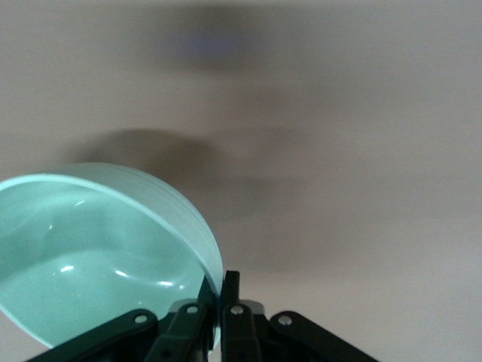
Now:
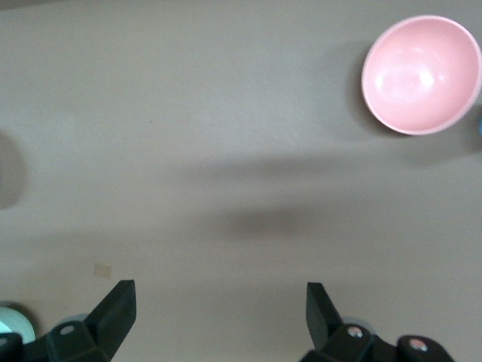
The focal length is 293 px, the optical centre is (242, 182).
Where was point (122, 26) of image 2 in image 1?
out of view
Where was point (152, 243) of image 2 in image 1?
out of view
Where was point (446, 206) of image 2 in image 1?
out of view
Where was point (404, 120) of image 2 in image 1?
out of view
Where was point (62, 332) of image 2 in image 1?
on the gripper
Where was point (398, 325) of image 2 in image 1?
[430, 273]
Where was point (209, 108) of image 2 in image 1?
out of view
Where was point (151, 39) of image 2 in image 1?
out of view
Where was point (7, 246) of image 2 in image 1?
out of view
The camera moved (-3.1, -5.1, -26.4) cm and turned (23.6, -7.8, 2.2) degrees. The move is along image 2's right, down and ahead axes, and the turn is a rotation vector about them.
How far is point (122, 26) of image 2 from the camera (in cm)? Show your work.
Same point in image 1: out of view, so can't triangulate
Depth ~ 42.3 cm
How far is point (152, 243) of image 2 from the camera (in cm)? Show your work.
Same point in image 1: out of view, so can't triangulate
Depth ~ 47.0 cm
